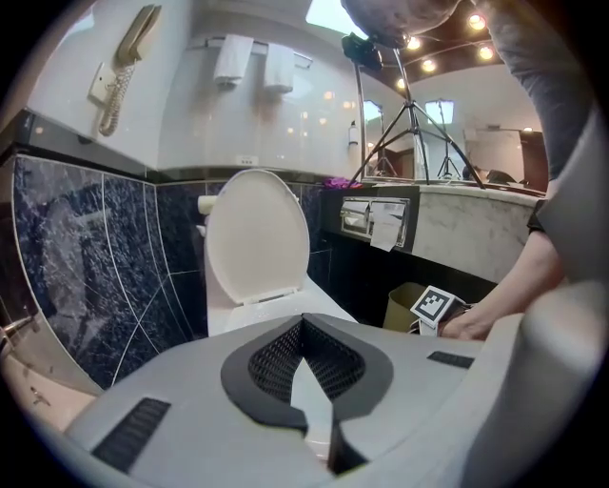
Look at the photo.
How far does point column 243, row 262 lie from the point of view of this shot?
(A) 32.0 cm
(B) 44.9 cm
B
How far is point column 274, row 296 from me, looking through this camera?
(A) 65.6 cm
(B) 46.4 cm
B
What distance is point column 407, row 310 from the camera at?
(A) 114.9 cm
(B) 75.7 cm
(C) 174.4 cm
(D) 49.9 cm
D
Could you estimate how far point column 227, row 144 is from the camera?
(A) 52.5 cm
(B) 340.0 cm
(C) 97.9 cm
(D) 182.4 cm
A
Which has the lower depth value, point column 371, row 148 or point column 294, row 306?
(A) point column 371, row 148
(B) point column 294, row 306
B
Report the depth value at point column 402, row 304.
(A) 125.9 cm
(B) 71.2 cm
(C) 40.2 cm
B
Distance between point column 274, row 296 and point column 243, row 262 please
(A) 23.6 cm
(B) 15.5 cm
B
How much is the distance from point column 407, row 310 to point column 371, row 148?
(A) 210.0 cm
(B) 26.2 cm
(C) 52.5 cm
(D) 105.0 cm
D
